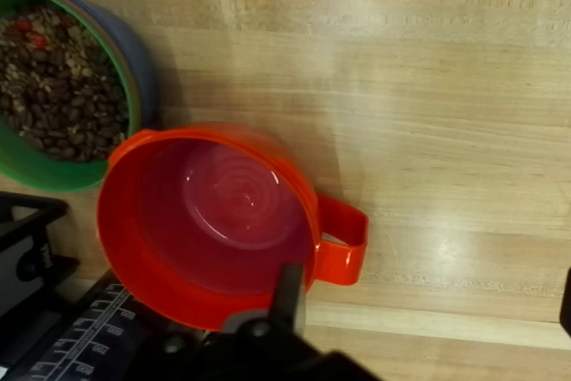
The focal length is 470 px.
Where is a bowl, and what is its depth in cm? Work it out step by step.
Location: (136, 263)
Opposite edges: (100, 193), (360, 270)
Size in pixels = sqrt((360 - 100)^2 + (270 - 193)^2) = 271 px
Real size: about 16.6 cm
Distance = focal length * real size / size in pixels = 470 * 16.6 / 271 = 28.8 cm
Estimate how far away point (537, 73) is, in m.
0.295
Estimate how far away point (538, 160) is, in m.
0.322
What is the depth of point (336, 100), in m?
0.314
